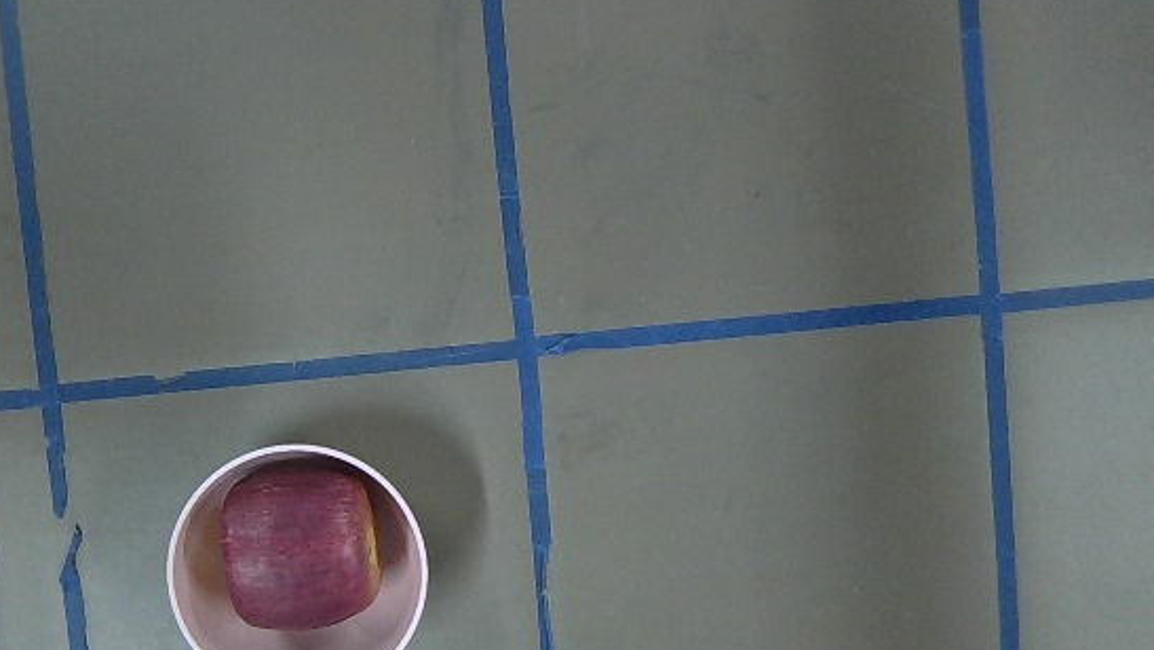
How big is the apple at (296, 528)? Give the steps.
Physical size ≈ 7.6 cm
Endpoints: (287, 464), (311, 627)
Apparent size = √((311 - 287)² + (627 - 464)²) = 165 px
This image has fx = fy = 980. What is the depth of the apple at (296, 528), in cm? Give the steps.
Distance from the camera = focal length × physical size / apparent size = 980 × 7.6 / 165 = 45.1 cm
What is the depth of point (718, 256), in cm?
49.2
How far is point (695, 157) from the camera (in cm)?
48.8
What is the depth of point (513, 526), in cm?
50.2
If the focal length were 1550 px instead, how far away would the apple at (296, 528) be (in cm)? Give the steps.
Distance from the camera = focal length × physical size / apparent size = 1550 × 7.6 / 165 = 71.4 cm
